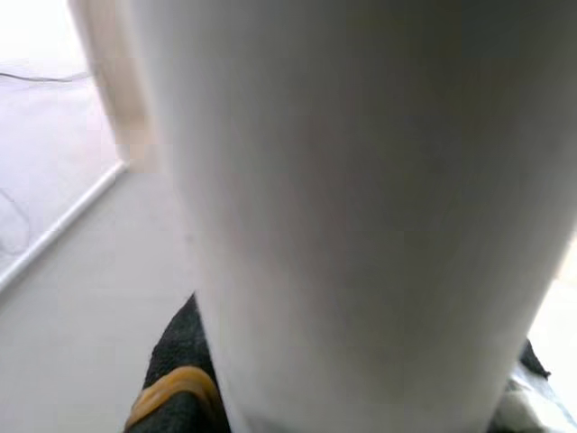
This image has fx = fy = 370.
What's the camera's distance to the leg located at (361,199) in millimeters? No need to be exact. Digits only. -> 49
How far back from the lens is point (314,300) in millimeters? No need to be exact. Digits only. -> 56
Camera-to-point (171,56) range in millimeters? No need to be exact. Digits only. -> 50
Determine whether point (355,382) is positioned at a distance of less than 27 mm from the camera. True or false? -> False.
